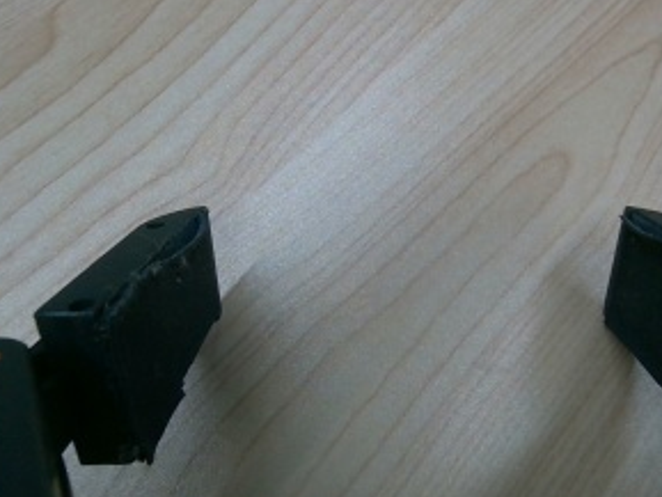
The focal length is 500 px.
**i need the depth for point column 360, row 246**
about 108 millimetres

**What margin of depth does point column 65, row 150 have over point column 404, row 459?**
about 35 millimetres

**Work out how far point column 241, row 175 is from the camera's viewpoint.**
about 118 millimetres

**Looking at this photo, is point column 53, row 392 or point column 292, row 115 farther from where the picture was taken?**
point column 292, row 115

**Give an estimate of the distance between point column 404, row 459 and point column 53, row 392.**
about 57 millimetres

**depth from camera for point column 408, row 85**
about 125 millimetres

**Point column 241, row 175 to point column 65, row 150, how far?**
about 44 millimetres

